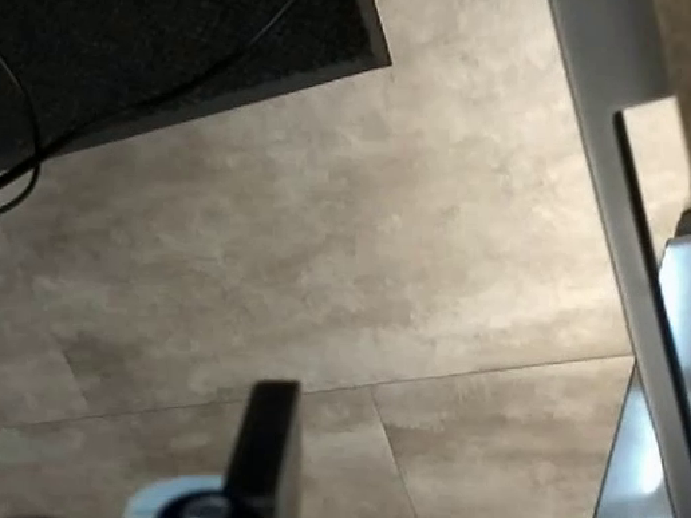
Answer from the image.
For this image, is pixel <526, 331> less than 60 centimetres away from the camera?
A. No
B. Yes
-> A. No
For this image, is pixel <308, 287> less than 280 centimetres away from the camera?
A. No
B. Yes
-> B. Yes
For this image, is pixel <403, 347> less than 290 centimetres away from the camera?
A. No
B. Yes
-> B. Yes
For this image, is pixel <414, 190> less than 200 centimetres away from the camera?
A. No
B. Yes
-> B. Yes
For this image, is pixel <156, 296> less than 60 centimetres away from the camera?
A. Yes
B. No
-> B. No
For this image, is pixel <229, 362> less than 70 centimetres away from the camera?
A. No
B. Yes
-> A. No
